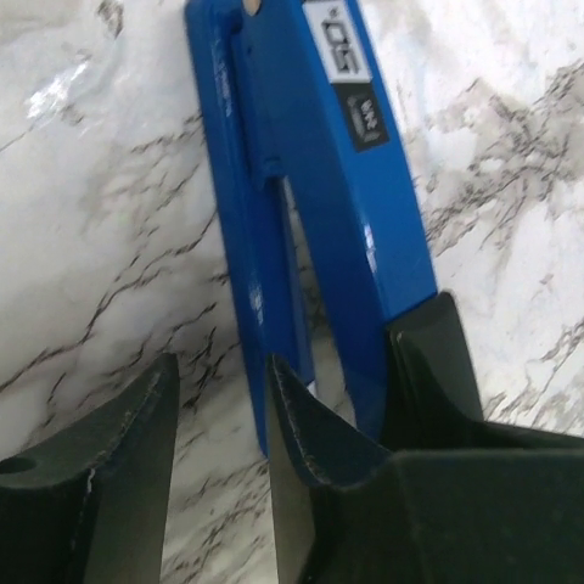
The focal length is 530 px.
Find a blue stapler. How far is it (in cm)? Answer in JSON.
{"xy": [303, 139], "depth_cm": 12.1}
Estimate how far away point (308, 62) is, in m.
0.11
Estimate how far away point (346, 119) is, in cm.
11.8
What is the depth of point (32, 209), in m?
0.12
